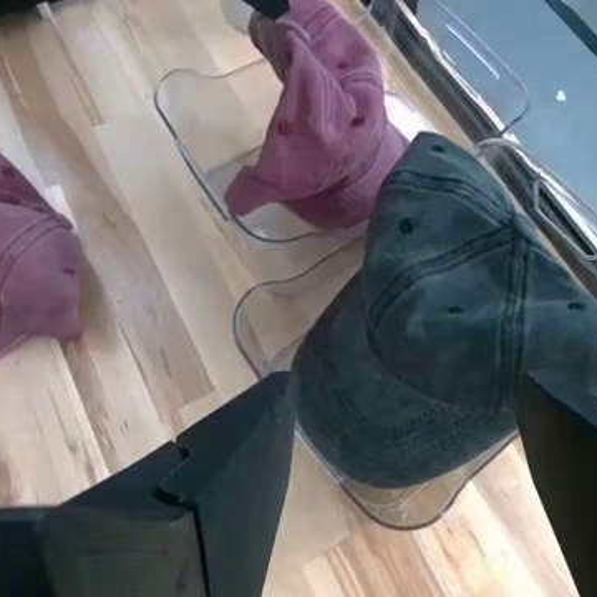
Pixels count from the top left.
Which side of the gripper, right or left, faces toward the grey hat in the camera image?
right
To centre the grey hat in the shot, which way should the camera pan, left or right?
right
